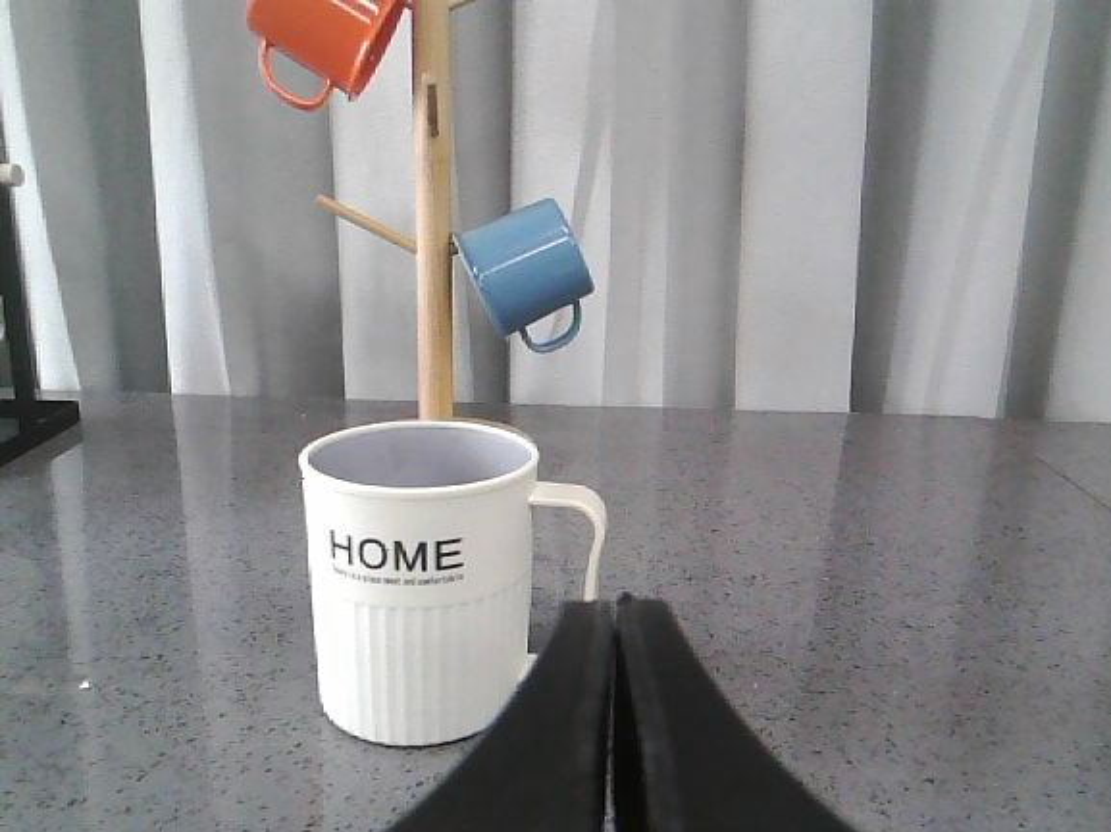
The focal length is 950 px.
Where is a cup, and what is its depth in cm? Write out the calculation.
Location: (524, 260)
Opposite edges: (483, 303), (581, 254)
Span in pixels = √((581 - 483)² + (303 - 254)²) = 110 px
Real span ≈ 6.9 cm
Depth = focal length · real span / span in pixels = 950 · 6.9 / 110 = 59.6 cm
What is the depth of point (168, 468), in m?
0.589
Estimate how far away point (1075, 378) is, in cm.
80.1
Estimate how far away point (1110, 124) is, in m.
0.731
